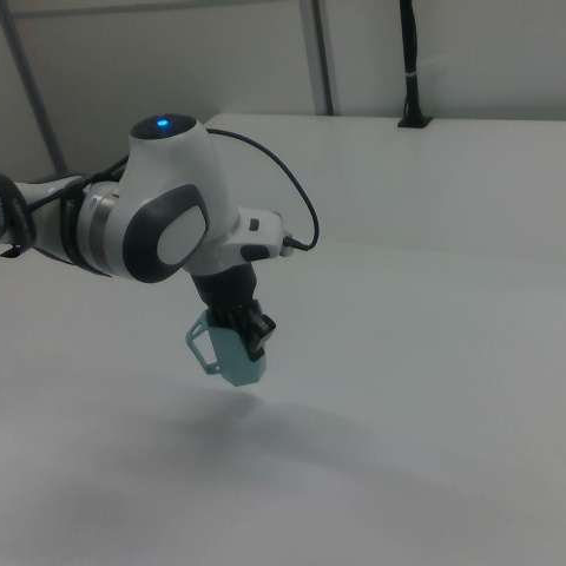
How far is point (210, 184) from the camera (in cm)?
75.7
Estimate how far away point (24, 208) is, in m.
0.704
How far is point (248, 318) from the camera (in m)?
0.882
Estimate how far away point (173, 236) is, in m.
0.710
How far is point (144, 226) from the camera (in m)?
0.688
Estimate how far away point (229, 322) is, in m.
0.924
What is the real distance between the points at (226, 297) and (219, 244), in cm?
8.2
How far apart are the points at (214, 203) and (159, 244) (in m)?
0.097
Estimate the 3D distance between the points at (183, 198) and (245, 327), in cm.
24.8
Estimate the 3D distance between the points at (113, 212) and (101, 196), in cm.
3.3
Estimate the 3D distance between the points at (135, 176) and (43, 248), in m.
0.130
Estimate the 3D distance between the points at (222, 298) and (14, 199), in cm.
26.3
